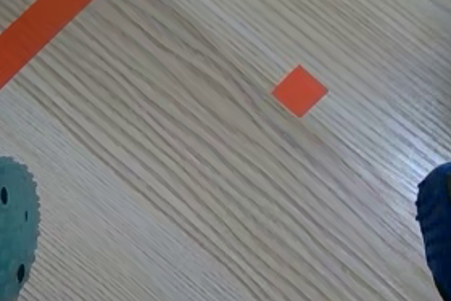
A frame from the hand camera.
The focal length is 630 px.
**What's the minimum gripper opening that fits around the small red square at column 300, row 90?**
2.0 centimeters

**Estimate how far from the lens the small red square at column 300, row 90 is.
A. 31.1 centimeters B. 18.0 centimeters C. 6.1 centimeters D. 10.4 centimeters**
A

